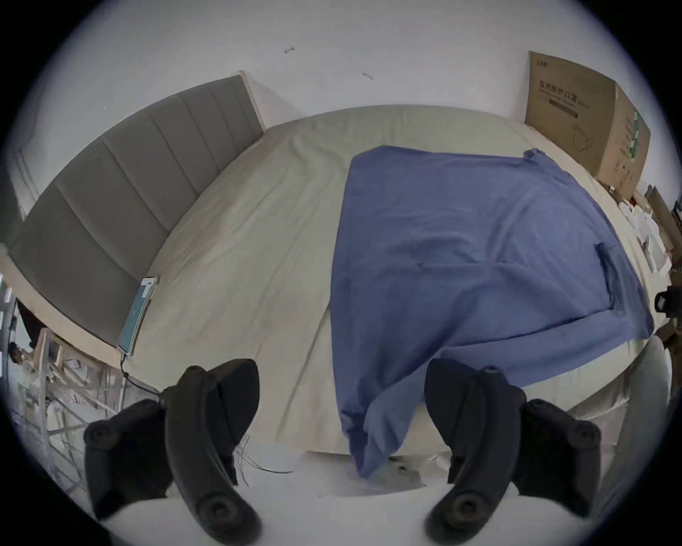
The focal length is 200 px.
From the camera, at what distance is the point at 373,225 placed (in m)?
0.265

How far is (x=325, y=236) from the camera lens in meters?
0.268

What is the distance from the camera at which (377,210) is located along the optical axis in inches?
11.09

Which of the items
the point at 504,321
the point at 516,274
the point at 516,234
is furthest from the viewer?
the point at 516,234

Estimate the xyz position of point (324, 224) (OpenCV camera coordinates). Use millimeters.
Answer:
(-23, -71, 282)

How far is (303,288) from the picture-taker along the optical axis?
226 millimetres

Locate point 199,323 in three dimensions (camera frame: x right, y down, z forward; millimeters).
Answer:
(-189, 66, 223)

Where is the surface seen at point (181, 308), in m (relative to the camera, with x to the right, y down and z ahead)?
(-0.244, 0.053, 0.243)

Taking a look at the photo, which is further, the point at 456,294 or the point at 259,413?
the point at 456,294

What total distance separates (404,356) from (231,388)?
14.2 centimetres

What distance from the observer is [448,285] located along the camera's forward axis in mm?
198

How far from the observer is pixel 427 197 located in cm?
28.2

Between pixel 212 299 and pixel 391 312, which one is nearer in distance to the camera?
pixel 391 312

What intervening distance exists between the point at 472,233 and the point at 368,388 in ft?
0.751

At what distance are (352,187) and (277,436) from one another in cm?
35.8

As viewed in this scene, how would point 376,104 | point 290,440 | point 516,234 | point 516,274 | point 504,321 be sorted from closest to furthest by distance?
point 290,440 → point 504,321 → point 516,274 → point 516,234 → point 376,104

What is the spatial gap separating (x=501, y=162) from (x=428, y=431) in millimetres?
536

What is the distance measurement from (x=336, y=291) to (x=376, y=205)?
0.152 metres

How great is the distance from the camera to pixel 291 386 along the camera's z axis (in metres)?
0.166

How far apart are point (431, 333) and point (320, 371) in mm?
108

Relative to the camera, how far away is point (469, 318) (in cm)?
17.4

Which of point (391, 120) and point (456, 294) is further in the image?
point (391, 120)

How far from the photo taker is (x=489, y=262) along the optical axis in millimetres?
203
